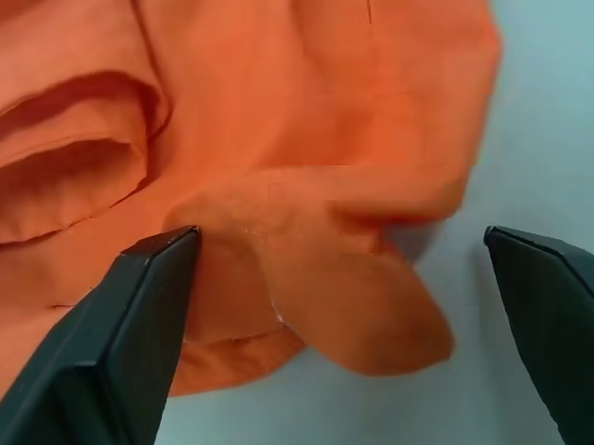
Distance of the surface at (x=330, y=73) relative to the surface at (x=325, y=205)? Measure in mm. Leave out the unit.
59
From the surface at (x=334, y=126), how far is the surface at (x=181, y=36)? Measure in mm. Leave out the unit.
72
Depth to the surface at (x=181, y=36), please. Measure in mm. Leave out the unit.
153
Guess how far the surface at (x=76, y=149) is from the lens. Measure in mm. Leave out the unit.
132
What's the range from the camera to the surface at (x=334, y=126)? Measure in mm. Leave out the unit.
120
